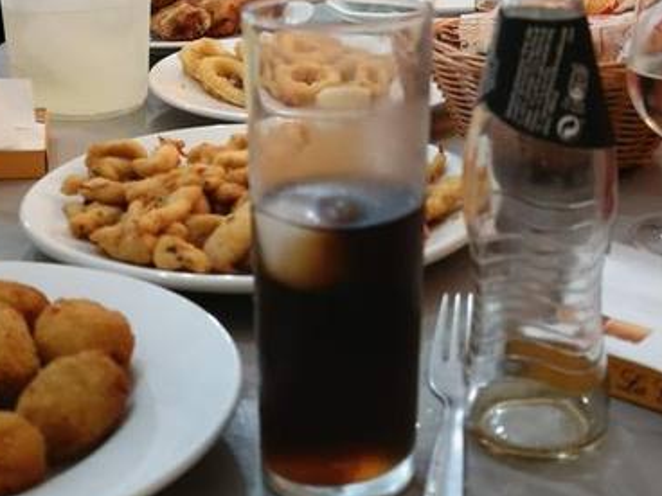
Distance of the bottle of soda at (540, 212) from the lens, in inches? 33.2 in.
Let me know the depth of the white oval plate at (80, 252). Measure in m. 0.977 m.
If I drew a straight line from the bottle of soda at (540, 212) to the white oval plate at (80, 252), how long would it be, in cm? 26.0 cm.
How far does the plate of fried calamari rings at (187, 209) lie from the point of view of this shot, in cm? 99.3 cm.
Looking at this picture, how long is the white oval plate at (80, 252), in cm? 23.2 cm.
